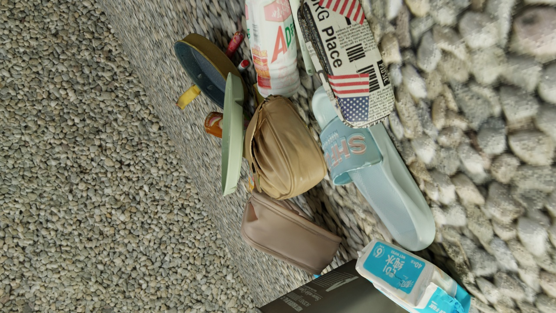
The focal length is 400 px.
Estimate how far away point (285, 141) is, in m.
0.587
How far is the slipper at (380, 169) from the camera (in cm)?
51.9
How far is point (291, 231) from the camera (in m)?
0.789
